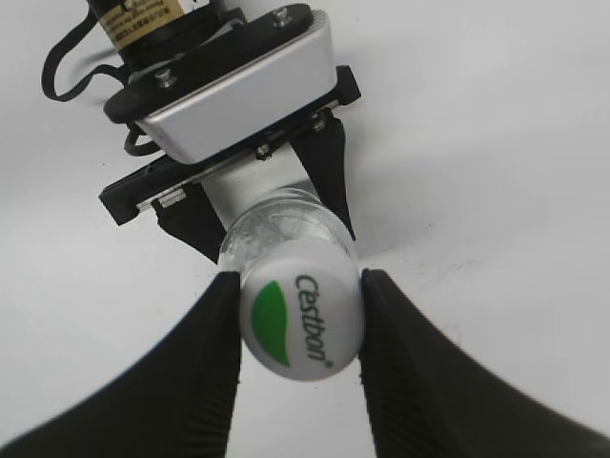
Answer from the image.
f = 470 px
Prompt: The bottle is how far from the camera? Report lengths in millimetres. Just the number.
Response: 108

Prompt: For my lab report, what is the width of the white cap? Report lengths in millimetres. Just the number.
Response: 28

